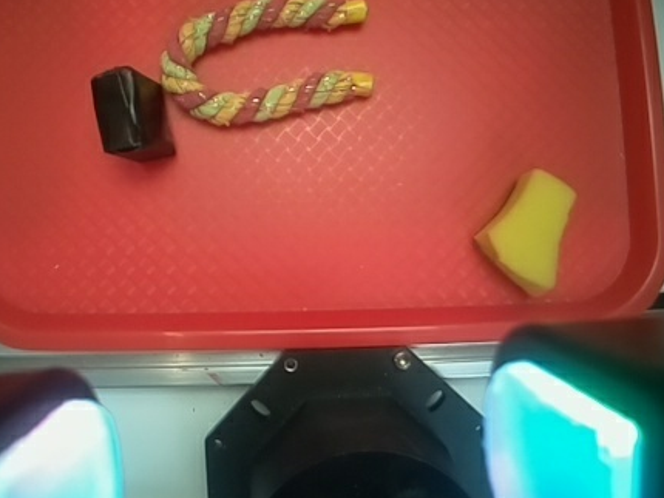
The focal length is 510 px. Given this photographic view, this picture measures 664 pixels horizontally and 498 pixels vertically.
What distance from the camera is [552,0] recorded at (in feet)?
0.980

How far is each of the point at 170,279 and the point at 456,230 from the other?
0.163m

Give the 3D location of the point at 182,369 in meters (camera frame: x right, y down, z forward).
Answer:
(-0.083, 0.068, 0.285)

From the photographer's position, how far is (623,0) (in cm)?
29.6

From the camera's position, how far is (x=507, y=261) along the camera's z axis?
278 mm

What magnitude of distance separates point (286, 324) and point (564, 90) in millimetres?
212

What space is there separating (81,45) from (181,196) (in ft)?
0.359

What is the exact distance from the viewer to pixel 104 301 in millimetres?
279

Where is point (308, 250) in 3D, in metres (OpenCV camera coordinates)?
(-0.013, 0.001, 0.287)

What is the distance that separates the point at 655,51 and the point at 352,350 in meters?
0.249

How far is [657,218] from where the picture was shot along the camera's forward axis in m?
0.289

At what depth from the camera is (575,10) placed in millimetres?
300

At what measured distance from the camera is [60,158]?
27.9 centimetres

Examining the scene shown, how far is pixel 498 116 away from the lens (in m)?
0.295

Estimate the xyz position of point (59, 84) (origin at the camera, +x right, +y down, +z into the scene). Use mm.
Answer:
(-159, -96, 280)

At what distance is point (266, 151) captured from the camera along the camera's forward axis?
0.937ft

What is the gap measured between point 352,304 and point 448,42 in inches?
6.41

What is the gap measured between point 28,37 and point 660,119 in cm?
37.4
